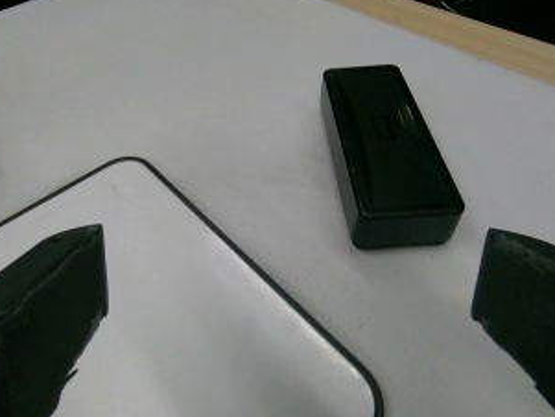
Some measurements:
<question>Measure the small whiteboard paddle located at column 133, row 294 to the point at column 318, row 198, straight line.</question>
<answer>11.1 centimeters.</answer>
<question>the point at column 82, row 410 or the small whiteboard paddle located at column 133, row 294 nearer to camera</question>
<answer>The point at column 82, row 410.</answer>
<question>Which of these is closer to the viewer: the point at column 454, row 226 or the point at column 443, row 59?</question>
<answer>The point at column 454, row 226.</answer>
<question>Measure how far the black rectangular block located at column 391, row 155 and the point at column 507, row 176 are from each other.</question>
<answer>8.0 centimeters.</answer>
<question>Distance of the black rectangular block located at column 391, row 155 from the lens?</question>
<answer>21.0 centimeters.</answer>
<question>How do the point at column 334, row 251 and the point at column 507, row 176 compare, which is closer to the camera?</question>
<answer>The point at column 334, row 251.</answer>
<question>Report the point-to-point distance between the point at column 334, row 251 and the point at column 544, row 218.</question>
<answer>11.3 centimeters.</answer>
<question>How far back from the lens is the point at column 544, row 218?</question>
<answer>21.9 centimeters.</answer>
